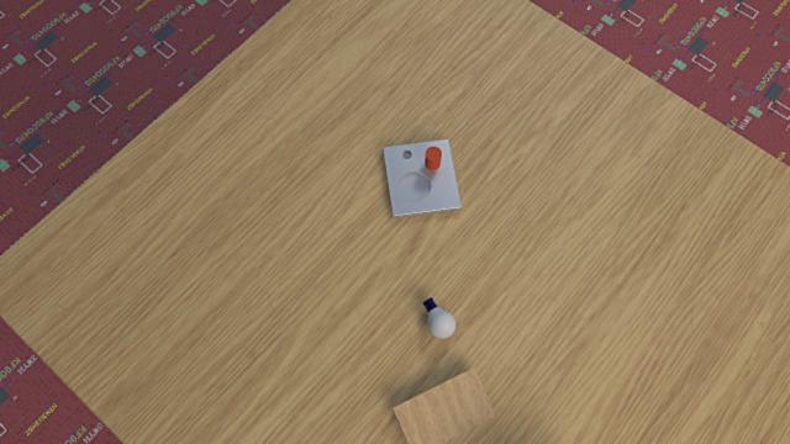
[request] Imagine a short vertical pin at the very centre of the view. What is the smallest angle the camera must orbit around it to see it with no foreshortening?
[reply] 68 degrees
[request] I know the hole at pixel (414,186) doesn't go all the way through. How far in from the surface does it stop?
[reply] 0.4 centimeters
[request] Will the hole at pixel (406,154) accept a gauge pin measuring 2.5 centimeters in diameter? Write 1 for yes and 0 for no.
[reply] 0
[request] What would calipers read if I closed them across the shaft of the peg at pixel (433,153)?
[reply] 2.0 centimeters
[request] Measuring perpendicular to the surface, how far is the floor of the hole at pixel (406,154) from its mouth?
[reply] 0.8 centimeters
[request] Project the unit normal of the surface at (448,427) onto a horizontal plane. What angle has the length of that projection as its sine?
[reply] 22 degrees
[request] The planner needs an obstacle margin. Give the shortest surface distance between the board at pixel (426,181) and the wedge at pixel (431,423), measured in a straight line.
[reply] 19.6 centimeters
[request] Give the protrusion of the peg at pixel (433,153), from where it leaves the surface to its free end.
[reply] 2.6 centimeters
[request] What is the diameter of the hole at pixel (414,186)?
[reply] 4.2 centimeters
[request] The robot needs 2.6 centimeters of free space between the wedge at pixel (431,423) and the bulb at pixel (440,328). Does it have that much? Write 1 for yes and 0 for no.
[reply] 1
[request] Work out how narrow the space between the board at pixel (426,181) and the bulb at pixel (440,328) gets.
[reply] 11.0 centimeters
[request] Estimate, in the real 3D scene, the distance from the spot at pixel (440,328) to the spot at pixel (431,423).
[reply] 10.2 centimeters
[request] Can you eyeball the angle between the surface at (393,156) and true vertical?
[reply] 90 degrees
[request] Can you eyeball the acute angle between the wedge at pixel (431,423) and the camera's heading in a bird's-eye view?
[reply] 65 degrees
